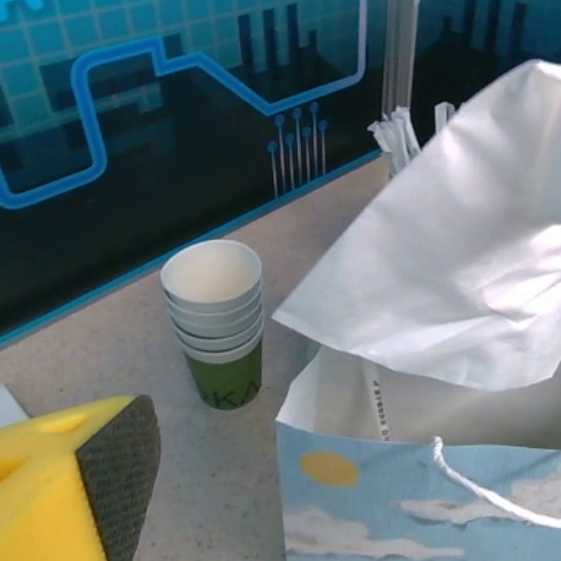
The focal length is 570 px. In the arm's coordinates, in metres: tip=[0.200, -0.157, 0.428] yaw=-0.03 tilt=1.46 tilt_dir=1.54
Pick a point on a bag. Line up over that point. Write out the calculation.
Bag: at (383, 511)
Going straight down, the gripper lands: below the image
Error right in the image ≈ 0.017 m
Error up in the image ≈ 0.103 m
Image right, in the arm's axes = (cos(yaw), sin(yaw)) = (cos(-0.03), sin(-0.03)) = (1.000, -0.030)
Image up, in the arm's axes = (-sin(yaw), cos(yaw)) = (0.030, 1.000)
Move = error right × image right + error up × image up = 0.017 × (1.000, -0.030) + 0.103 × (0.030, 1.000) = (0.020, 0.102) m
Goal = tip + move = (0.200, -0.157) + (0.020, 0.102) = (0.220, -0.055) m
Length of the move = √(0.020² + 0.102²) = 0.104 m
Lined up before moving (within 0.02 m)? 0.104 ≥ 0.02, so no
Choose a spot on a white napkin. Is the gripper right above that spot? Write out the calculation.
White napkin: at (470, 250)
Going straight down, the gripper lands: below the image
Error right in the image ≈ 0.043 m
Error up in the image ≈ 0.123 m
Image right, in the arm's axes = (cos(yaw), sin(yaw)) = (cos(-0.03), sin(-0.03)) = (1.000, -0.030)
Image up, in the arm's axes = (-sin(yaw), cos(yaw)) = (0.030, 1.000)
Move = error right × image right + error up × image up = 0.043 × (1.000, -0.030) + 0.123 × (0.030, 1.000) = (0.047, 0.122) m
Goal = tip + move = (0.200, -0.157) + (0.047, 0.122) = (0.247, -0.035) m
Length of the move = √(0.047² + 0.122²) = 0.131 m
Lined up (within 0.02 m)? 0.131 ≥ 0.02, so no
